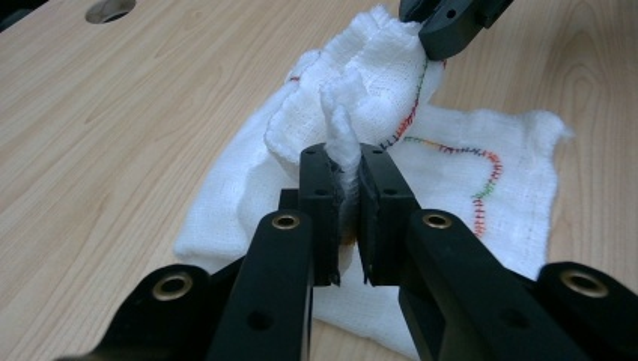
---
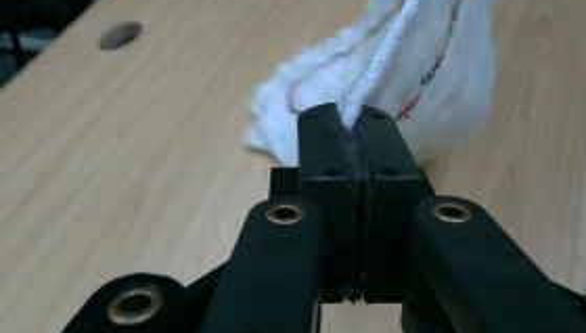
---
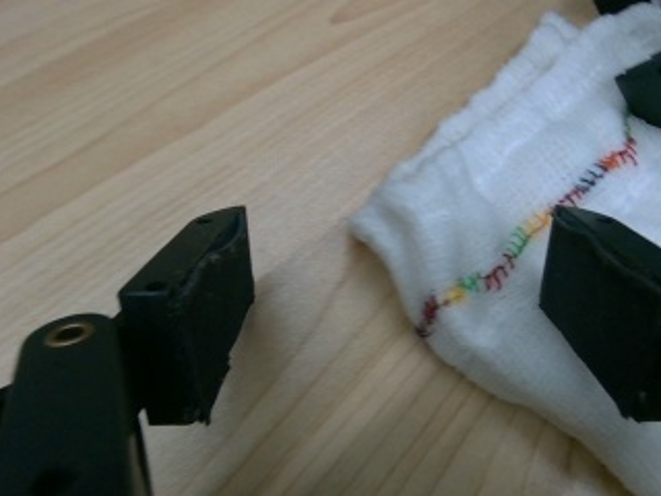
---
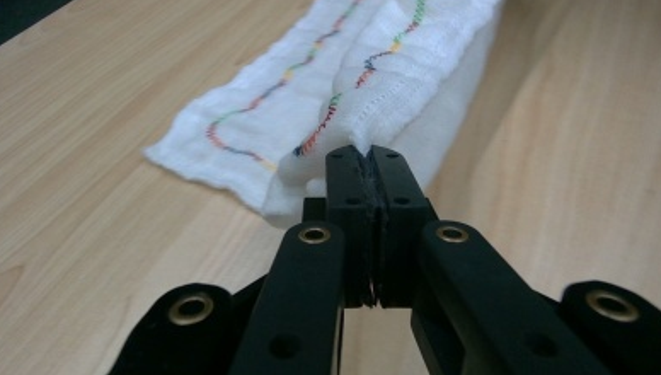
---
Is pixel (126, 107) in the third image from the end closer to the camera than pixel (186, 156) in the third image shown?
No.
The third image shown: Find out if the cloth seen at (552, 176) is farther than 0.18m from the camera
No.
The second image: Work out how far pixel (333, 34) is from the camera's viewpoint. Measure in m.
Around 0.394m.
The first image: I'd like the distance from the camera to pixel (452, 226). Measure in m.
Around 0.072m.
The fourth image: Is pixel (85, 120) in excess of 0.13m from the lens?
Yes.
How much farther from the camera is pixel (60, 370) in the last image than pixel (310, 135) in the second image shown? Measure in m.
0.063m.
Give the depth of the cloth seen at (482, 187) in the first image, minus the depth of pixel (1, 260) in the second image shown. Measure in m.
-0.156m.
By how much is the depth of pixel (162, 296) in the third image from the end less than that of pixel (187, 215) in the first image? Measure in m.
0.115m.
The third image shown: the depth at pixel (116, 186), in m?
Around 0.122m.
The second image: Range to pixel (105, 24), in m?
Around 0.504m.
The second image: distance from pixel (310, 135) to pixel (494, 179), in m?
Around 0.205m.
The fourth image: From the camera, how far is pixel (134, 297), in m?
Around 0.179m.
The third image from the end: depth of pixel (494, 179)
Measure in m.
Around 0.269m.
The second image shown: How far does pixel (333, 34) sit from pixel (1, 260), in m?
Around 0.308m.
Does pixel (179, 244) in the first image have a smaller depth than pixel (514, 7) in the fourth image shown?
Yes.
